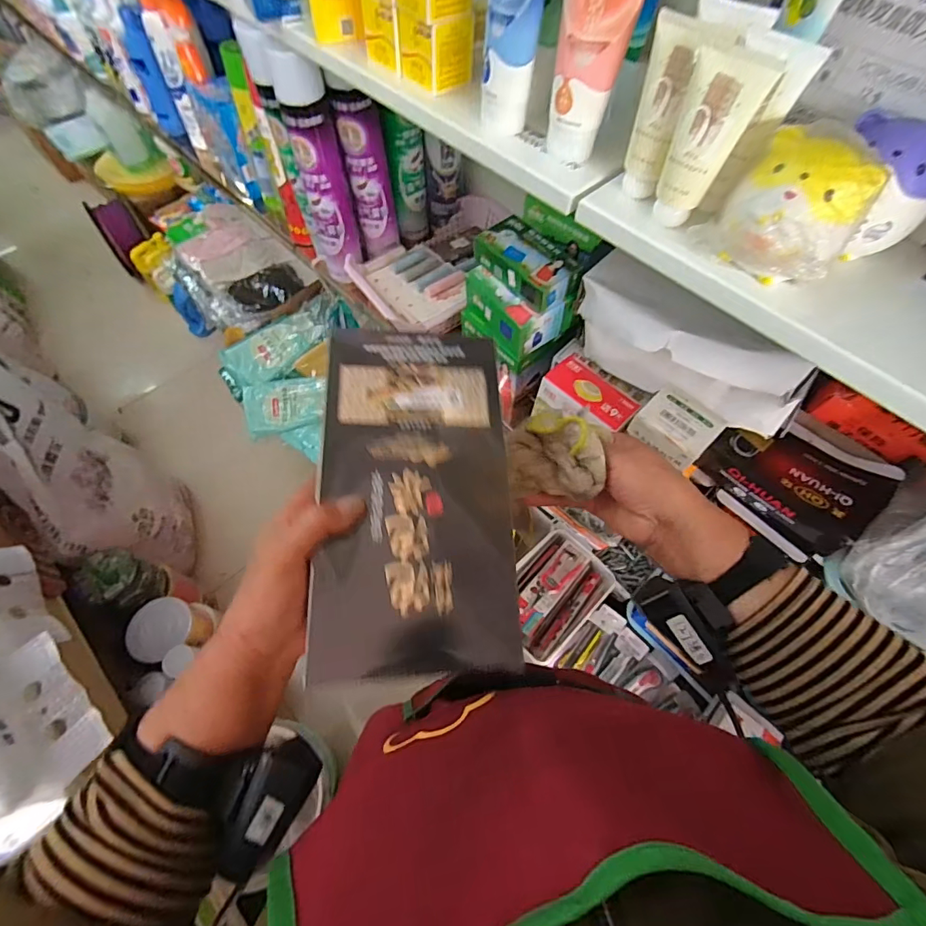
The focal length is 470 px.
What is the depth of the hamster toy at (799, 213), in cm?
31.3
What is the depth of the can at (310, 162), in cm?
71.4
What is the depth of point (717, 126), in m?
0.314
